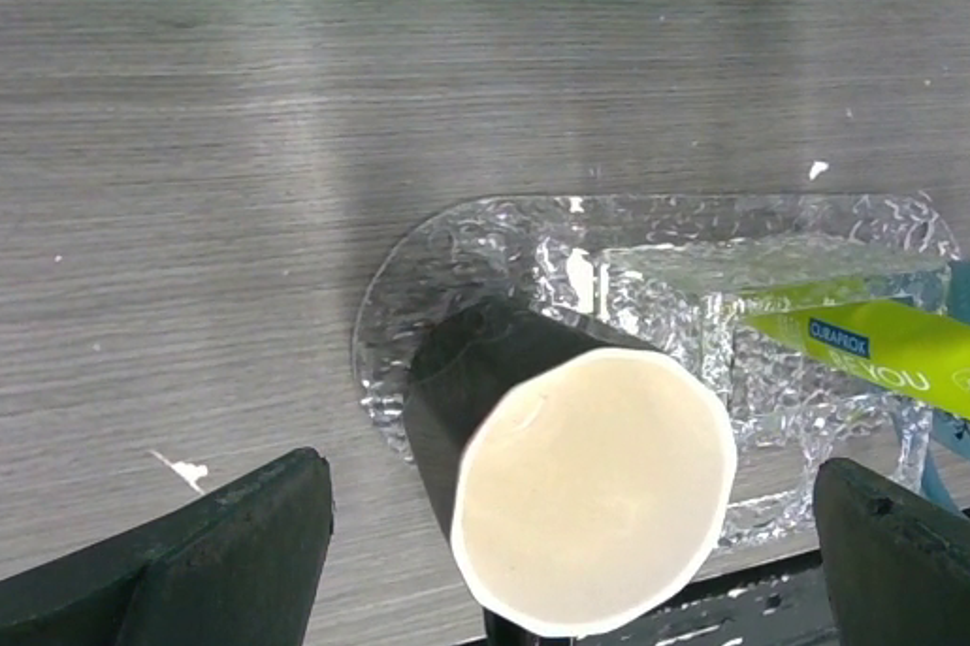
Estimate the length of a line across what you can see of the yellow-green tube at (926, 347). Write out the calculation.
Physical size ≈ 2.8 cm
Edges: (908, 396), (939, 315)
Size in the image = sqrt((939 - 908)^2 + (396 - 315)^2) = 87 px
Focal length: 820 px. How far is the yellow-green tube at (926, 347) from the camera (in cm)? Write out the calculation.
Distance from the camera = focal length * physical size / size in the image = 820 * 2.8 / 87 = 26.4 cm
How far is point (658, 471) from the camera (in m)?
0.23
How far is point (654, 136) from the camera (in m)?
0.32
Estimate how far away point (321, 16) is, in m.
0.26
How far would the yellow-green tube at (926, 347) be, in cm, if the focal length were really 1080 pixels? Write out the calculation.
Distance from the camera = focal length * physical size / size in the image = 1080 * 2.8 / 87 = 34.8 cm
